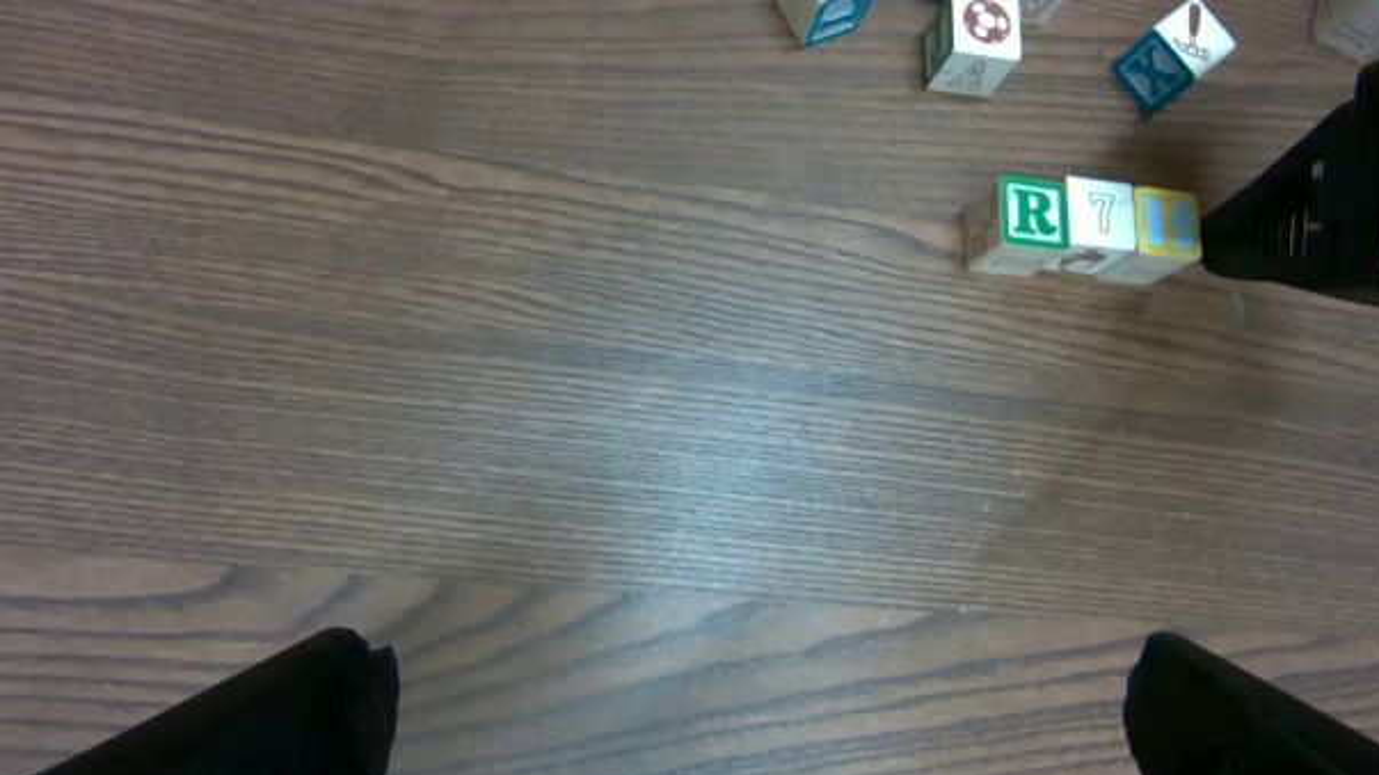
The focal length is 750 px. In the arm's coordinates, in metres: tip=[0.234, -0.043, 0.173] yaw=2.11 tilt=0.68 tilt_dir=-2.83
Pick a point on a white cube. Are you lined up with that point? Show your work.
White cube: pixel (973, 35)
Spot straight below the gripper: (640, 604)
Error right in the picture ≈ 0.126 m
Error up in the picture ≈ 0.231 m
Picture right, in the arm's axes = (cos(yaw), sin(yaw)) = (cos(2.11), sin(2.11)) = (-0.513, 0.858)
Picture up, in the arm's axes = (-sin(yaw), cos(yaw)) = (-0.858, -0.513)
Move = error right × picture right + error up × picture up = 0.126 × (-0.513, 0.858) + 0.231 × (-0.858, -0.513) = (-0.263, -0.010) m
Target = tip + move = (0.234, -0.043) + (-0.263, -0.010) = (-0.029, -0.053) m
Length of the move = √((-0.263)² + (-0.010)²) = 0.263 m
Lined up (within 0.02 m)? 0.263 ≥ 0.02, so no
